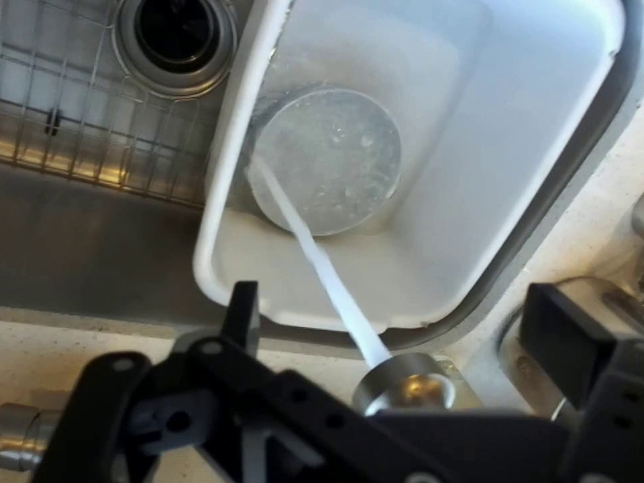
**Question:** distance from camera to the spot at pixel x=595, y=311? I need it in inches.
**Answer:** 19.7 inches

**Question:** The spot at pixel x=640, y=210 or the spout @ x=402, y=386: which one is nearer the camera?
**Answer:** the spout @ x=402, y=386

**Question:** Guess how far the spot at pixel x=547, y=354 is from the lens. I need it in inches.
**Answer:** 5.8 inches

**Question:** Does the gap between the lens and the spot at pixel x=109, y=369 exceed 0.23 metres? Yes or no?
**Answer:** no

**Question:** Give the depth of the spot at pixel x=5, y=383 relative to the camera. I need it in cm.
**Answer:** 37.9 centimetres

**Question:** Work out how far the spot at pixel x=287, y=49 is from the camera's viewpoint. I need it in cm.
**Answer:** 51.6 centimetres

